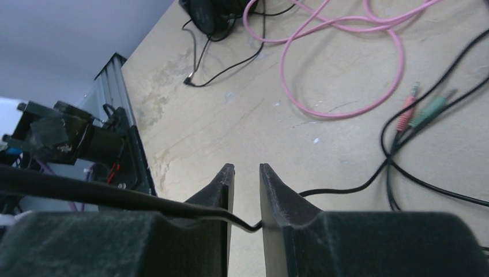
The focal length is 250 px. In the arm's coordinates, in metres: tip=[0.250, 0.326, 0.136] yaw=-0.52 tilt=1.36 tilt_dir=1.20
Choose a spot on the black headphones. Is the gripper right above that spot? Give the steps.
Black headphones: at (211, 12)
Spot straight below the gripper: (319, 201)
Error right in the picture ≈ -0.111 m
Error up in the picture ≈ 0.280 m
Picture right, in the arm's axes = (cos(yaw), sin(yaw)) = (cos(-0.52), sin(-0.52)) = (0.868, -0.497)
Picture up, in the arm's axes = (-sin(yaw), cos(yaw)) = (0.497, 0.868)
Move = error right × picture right + error up × picture up = -0.111 × (0.868, -0.497) + 0.280 × (0.497, 0.868) = (0.043, 0.298) m
Goal = tip + move = (0.250, 0.326) + (0.043, 0.298) = (0.293, 0.624) m
Distance to move = √(0.043² + 0.298²) = 0.301 m
Lined up (within 0.02 m)? 0.301 ≥ 0.02, so no
